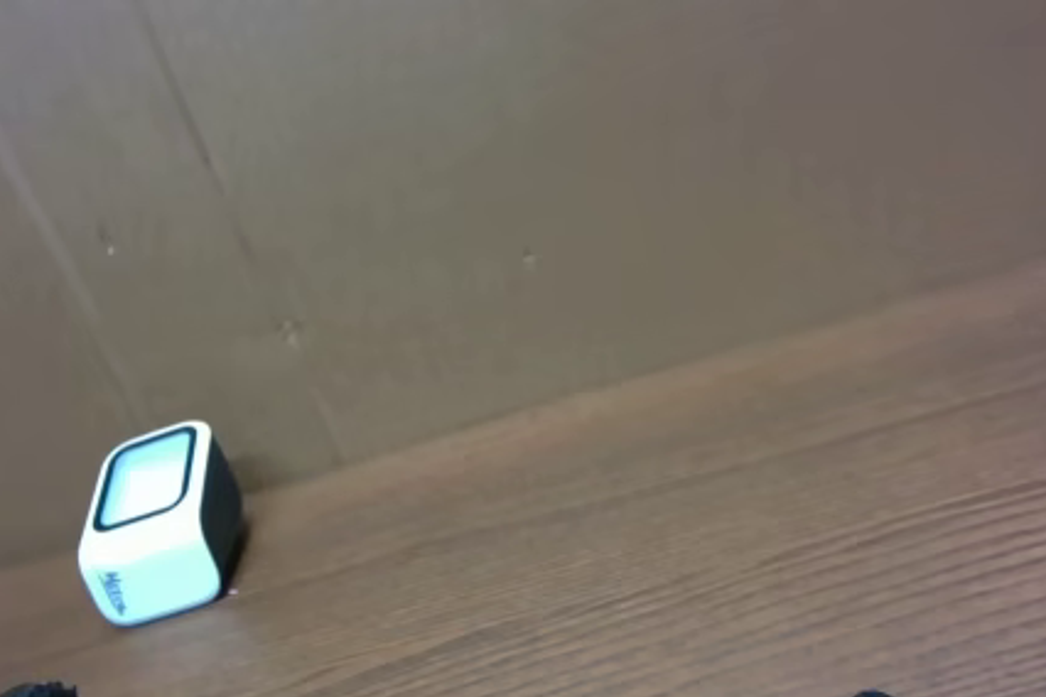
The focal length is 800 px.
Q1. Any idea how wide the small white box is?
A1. ~112 millimeters

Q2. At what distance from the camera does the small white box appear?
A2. ~515 millimeters

